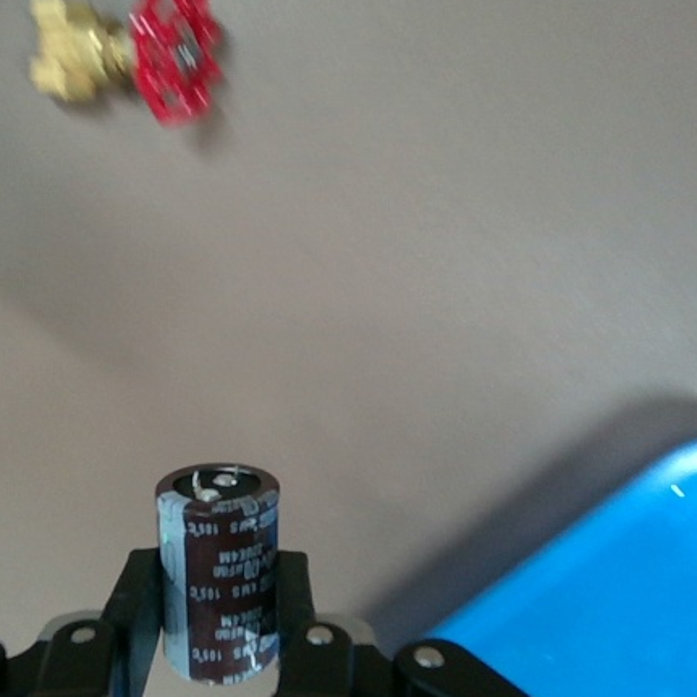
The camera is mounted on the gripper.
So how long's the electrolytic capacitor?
~53 mm
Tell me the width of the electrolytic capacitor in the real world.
~27 mm
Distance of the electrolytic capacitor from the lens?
~145 mm
